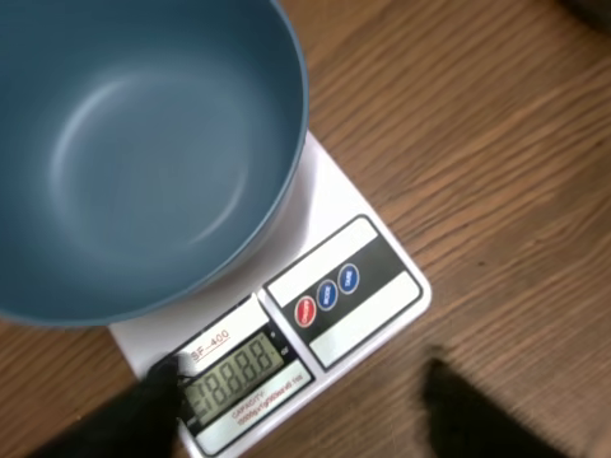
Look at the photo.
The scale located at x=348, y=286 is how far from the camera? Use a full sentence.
The distance between the lens and the scale located at x=348, y=286 is 219mm.
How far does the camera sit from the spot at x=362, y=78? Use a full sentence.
The camera depth at the spot at x=362, y=78 is 271mm.
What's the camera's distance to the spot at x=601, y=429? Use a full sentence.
The camera sees the spot at x=601, y=429 at a depth of 211mm.
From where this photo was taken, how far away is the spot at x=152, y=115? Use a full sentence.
The depth of the spot at x=152, y=115 is 227mm.
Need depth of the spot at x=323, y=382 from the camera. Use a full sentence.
Looking through the camera, the spot at x=323, y=382 is about 212mm away.
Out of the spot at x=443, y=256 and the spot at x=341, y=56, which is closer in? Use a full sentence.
Between the spot at x=443, y=256 and the spot at x=341, y=56, the one that comes first in depth is the spot at x=443, y=256.
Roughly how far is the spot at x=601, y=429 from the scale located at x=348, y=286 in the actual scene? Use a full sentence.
The actual distance between the spot at x=601, y=429 and the scale located at x=348, y=286 is close to 151mm.
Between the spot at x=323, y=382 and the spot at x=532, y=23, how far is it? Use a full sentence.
From the spot at x=532, y=23 to the spot at x=323, y=382 it is 266mm.
